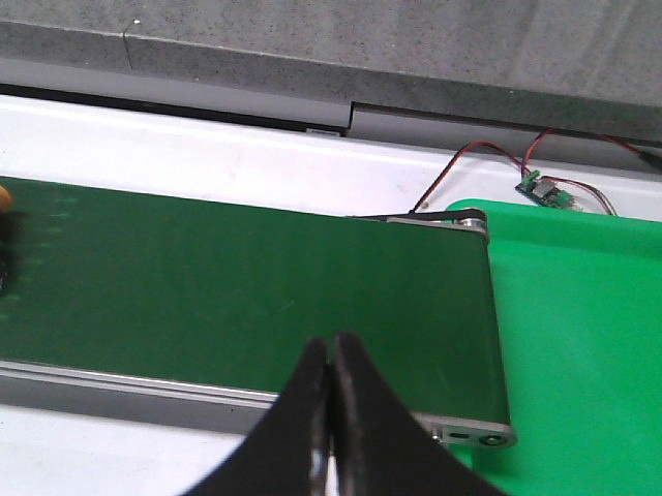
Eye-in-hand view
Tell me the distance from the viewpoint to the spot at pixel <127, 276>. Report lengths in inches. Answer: 13.4in
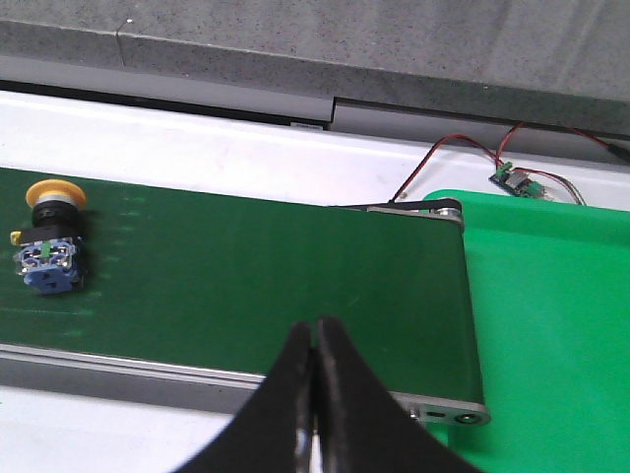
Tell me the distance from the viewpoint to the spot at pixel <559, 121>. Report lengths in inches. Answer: 19.9in
